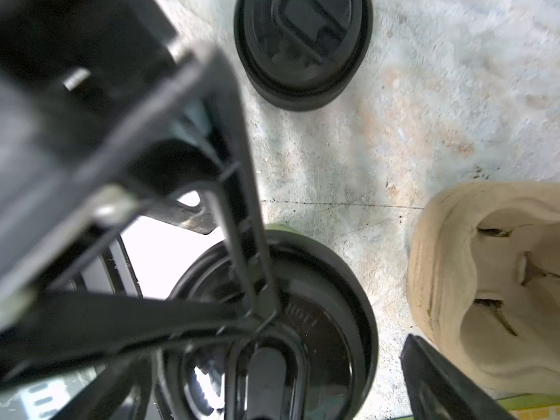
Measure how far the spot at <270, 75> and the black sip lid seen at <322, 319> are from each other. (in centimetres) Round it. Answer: The Euclidean distance from the spot at <270, 75> to the black sip lid seen at <322, 319> measures 14 cm.
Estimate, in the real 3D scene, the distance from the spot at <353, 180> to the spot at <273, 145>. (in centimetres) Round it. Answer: Straight-line distance, the spot at <353, 180> to the spot at <273, 145>: 7 cm.
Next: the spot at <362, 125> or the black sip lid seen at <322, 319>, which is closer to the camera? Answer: Comparing the spot at <362, 125> and the black sip lid seen at <322, 319>, the smaller distance from the camera belongs to the black sip lid seen at <322, 319>.
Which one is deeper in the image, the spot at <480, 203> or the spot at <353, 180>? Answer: Of the spot at <353, 180> and the spot at <480, 203>, the camera is farther from the spot at <353, 180>.
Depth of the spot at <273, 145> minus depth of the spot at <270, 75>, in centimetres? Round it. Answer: Along the optical axis, the spot at <273, 145> is offset behind the spot at <270, 75> by 4 cm.
